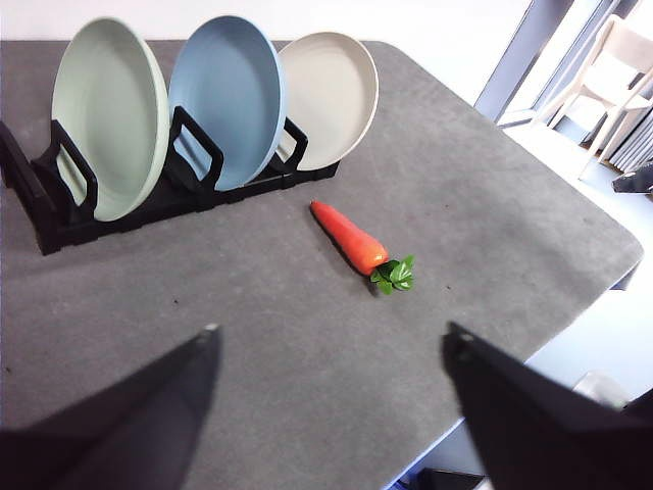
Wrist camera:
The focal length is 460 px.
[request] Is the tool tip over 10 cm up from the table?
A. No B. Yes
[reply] B
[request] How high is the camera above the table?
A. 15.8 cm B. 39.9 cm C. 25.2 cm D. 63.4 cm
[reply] B
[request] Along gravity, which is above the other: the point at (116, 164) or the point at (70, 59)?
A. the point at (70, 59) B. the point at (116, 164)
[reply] A
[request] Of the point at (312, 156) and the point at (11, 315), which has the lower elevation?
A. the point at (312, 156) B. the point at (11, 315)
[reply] B
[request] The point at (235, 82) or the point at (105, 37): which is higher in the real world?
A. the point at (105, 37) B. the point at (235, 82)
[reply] A
